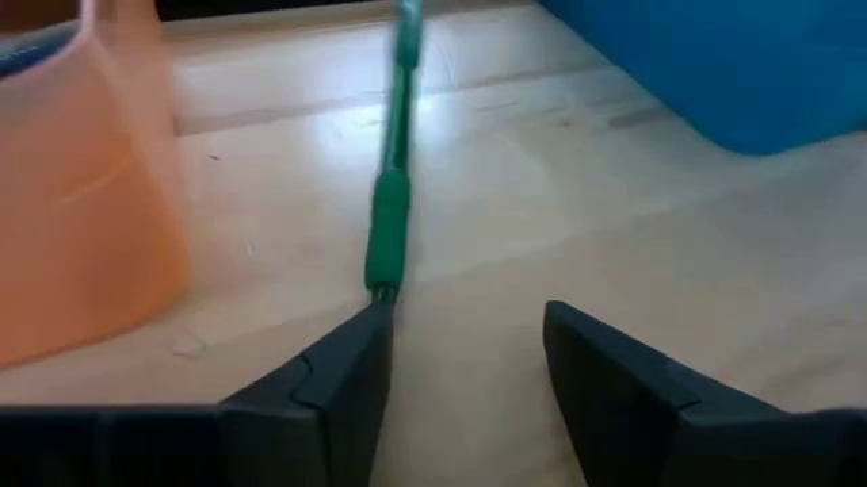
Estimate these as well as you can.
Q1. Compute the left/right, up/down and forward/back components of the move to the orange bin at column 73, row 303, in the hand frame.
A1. I'd say 9.1 cm left, 1.1 cm up and 1.0 cm back.

